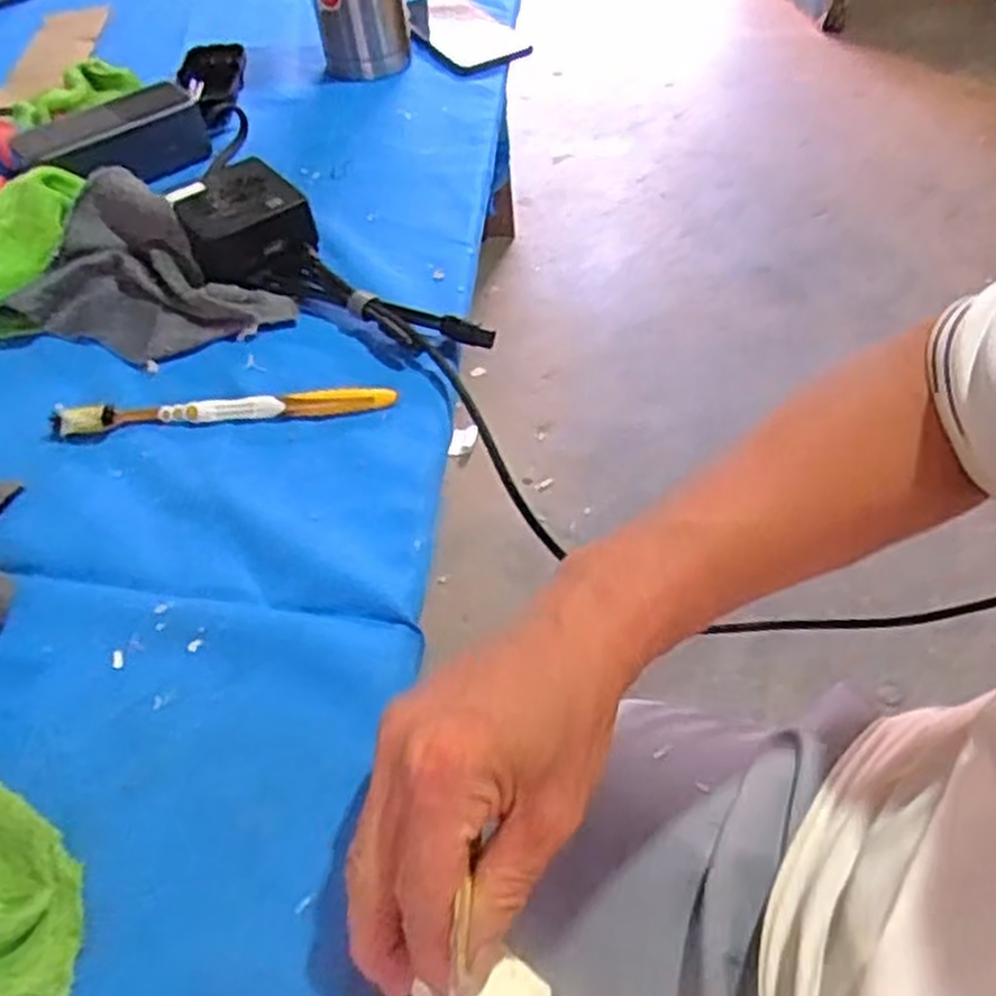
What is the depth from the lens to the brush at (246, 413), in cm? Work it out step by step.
Edge pixels: (52, 424), (397, 398)
Actual size across the line of sight ≈ 19.4 cm
Size in pixels = √((397 - 52)² + (424 - 398)²) = 346 px
Focal length ≈ 890 px
Distance = focal length × actual size / size in pixels = 890 × 19.4 / 346 = 49.9 cm
